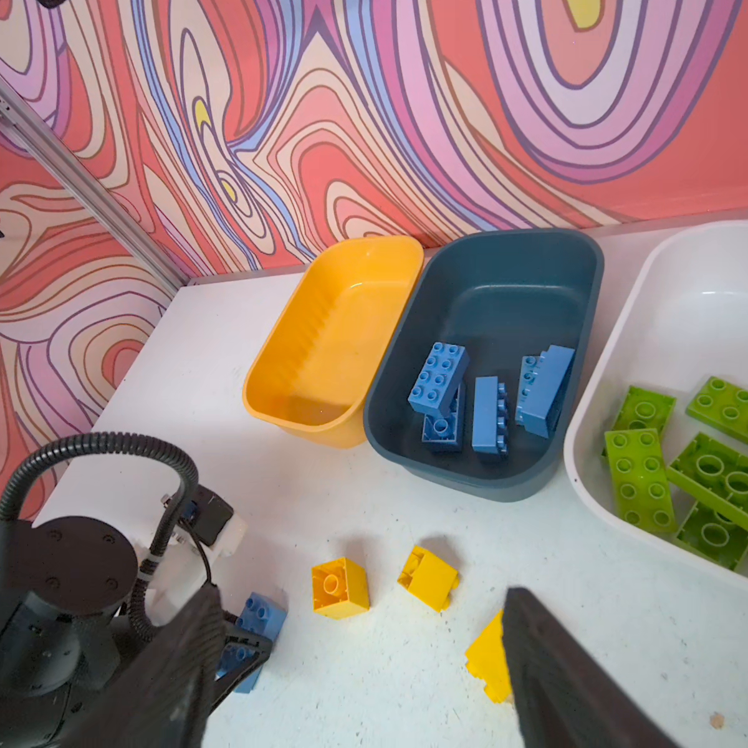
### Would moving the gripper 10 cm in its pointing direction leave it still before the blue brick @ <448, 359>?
Yes.

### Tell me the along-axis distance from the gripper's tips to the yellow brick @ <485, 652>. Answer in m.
I'd say 0.102 m.

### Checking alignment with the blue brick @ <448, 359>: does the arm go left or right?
Right for the blue brick @ <448, 359>.

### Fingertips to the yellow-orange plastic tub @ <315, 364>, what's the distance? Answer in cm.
44.5 cm away.

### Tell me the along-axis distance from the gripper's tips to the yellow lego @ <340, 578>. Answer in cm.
I'd say 17.0 cm.

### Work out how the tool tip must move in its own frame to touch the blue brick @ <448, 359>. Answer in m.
Using the gripper's own axes, the move from the fingertips to the blue brick @ <448, 359> is 0.089 m right, 0.076 m down and 0.286 m forward.

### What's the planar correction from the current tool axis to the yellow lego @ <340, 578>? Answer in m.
The sideways and vertical offset from the gripper's axis to the yellow lego @ <340, 578> is 0.010 m left and 0.202 m down.

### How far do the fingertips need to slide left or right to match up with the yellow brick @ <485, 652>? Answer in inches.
Just about 3.4 in right.

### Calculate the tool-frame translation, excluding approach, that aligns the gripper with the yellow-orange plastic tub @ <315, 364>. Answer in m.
Move the gripper 0.046 m left and 0.144 m down.

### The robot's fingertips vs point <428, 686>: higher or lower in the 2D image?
The robot's fingertips are higher in the 2D image.

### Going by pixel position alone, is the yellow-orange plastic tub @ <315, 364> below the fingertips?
No.

